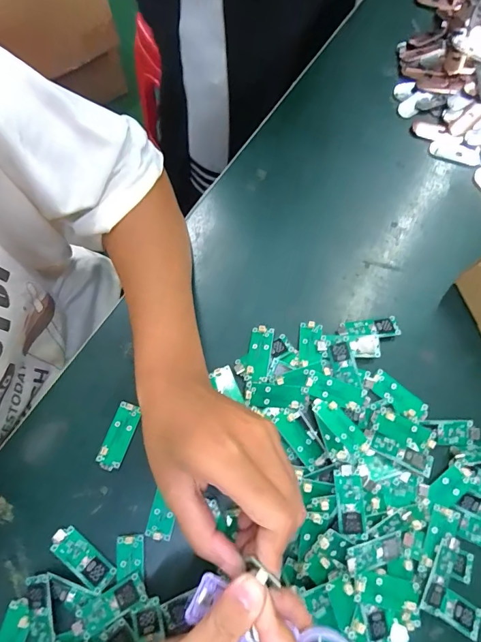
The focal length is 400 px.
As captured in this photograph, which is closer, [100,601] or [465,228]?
[100,601]

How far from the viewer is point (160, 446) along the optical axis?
228 millimetres

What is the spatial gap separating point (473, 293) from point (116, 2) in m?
1.221

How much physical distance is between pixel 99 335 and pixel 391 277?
263 millimetres

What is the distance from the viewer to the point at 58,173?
285 millimetres

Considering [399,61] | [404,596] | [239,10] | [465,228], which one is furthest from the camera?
[239,10]

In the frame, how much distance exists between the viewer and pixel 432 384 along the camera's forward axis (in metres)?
0.330

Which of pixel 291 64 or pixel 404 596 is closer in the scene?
pixel 404 596

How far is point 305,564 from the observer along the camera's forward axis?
280 millimetres

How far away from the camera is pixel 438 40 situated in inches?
16.75

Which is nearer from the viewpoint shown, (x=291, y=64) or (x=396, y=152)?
(x=396, y=152)

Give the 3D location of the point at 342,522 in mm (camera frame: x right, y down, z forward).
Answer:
(73, 144, 282)

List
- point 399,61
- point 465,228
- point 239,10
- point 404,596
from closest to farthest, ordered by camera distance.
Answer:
1. point 404,596
2. point 465,228
3. point 399,61
4. point 239,10

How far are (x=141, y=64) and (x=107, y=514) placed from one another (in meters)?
0.905

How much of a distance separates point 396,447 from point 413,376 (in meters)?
0.062

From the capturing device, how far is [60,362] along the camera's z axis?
392 mm

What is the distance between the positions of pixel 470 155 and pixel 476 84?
0.083 metres

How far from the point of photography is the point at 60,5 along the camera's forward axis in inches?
42.35

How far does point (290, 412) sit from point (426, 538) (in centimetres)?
13.2

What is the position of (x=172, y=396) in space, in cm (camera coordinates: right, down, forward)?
(-4.2, 4.7, 24.3)

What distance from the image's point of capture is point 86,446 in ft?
1.023

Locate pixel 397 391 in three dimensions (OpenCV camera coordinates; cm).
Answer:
(12.9, 5.8, 32.6)

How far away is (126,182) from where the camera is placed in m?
0.310
